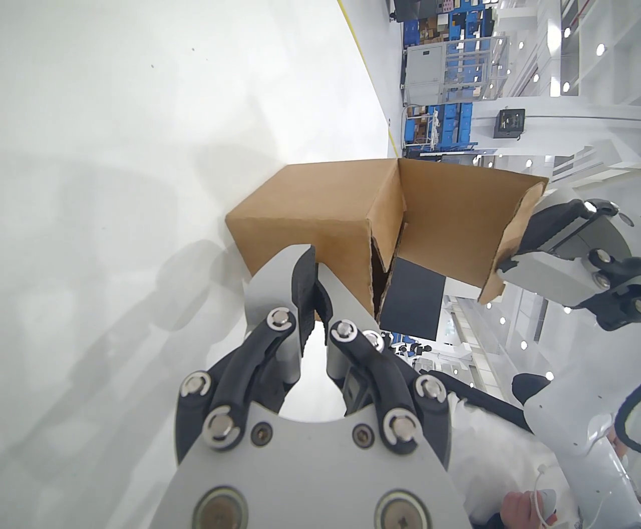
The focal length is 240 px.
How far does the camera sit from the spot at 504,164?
~690.4 centimeters
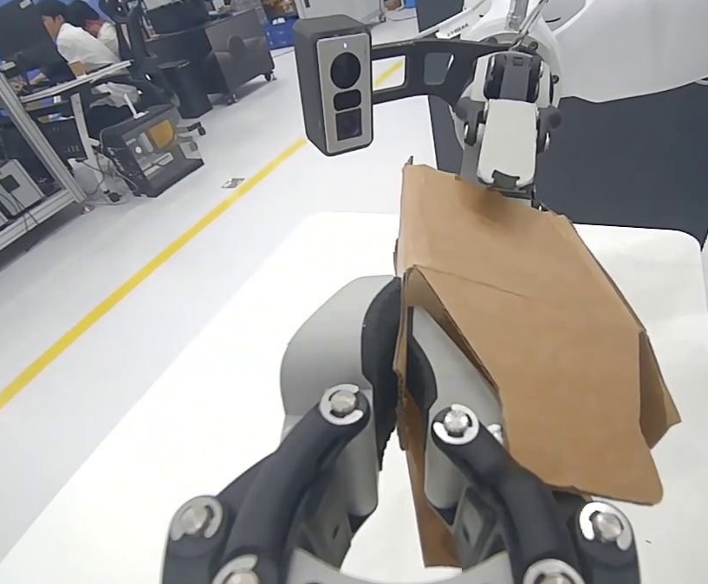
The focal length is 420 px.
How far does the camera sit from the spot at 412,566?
~30.4 centimeters
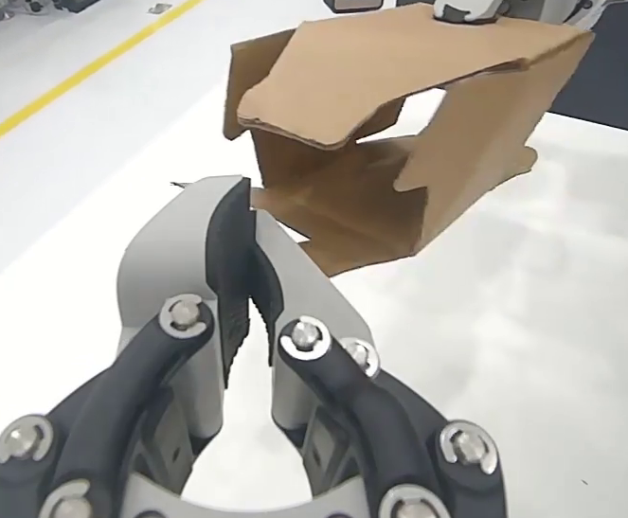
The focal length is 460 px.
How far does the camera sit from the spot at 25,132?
~168.6 centimeters
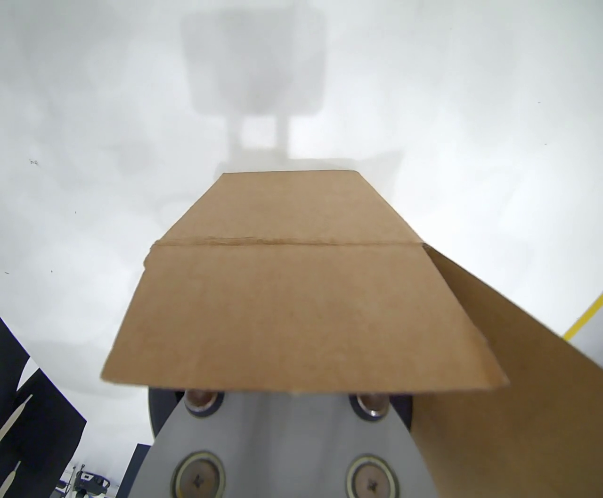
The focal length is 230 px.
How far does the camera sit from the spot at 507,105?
~11.0 centimeters
